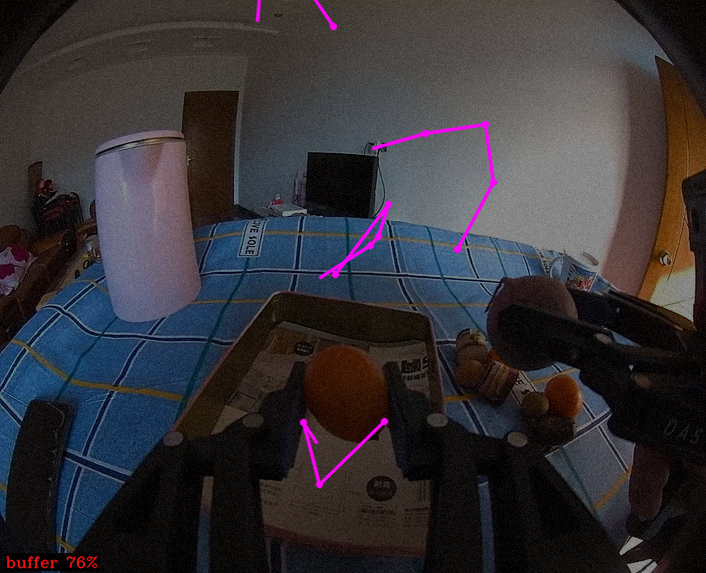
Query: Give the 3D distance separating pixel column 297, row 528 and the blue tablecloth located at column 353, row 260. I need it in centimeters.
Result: 36.4 cm.
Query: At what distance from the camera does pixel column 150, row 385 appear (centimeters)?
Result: 17.8 cm.
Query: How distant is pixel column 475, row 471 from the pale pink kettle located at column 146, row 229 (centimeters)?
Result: 32.5 cm.
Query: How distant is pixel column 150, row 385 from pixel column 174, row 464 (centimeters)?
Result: 17.5 cm.
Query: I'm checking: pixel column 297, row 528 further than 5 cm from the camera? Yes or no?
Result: Yes.
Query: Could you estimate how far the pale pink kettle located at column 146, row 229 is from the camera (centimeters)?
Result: 22.5 cm.
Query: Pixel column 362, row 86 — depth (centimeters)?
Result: 154.1 cm.
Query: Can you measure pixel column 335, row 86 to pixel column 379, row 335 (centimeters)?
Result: 236.5 cm.
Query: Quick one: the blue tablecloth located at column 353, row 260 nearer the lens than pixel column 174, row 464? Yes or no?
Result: No.
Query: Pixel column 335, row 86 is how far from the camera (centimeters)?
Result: 173.6 cm.
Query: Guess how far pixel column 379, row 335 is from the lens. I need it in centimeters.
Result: 26.1 cm.
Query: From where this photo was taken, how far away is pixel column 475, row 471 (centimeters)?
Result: 5.3 cm.
